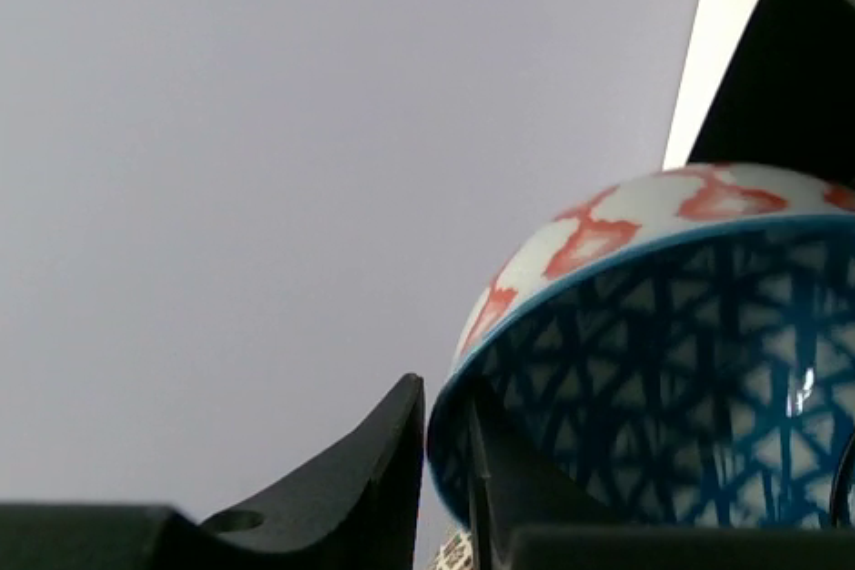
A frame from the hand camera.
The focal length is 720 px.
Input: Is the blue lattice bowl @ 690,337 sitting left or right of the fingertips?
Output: right
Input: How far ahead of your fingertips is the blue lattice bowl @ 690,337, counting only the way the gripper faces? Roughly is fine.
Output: ~3 cm
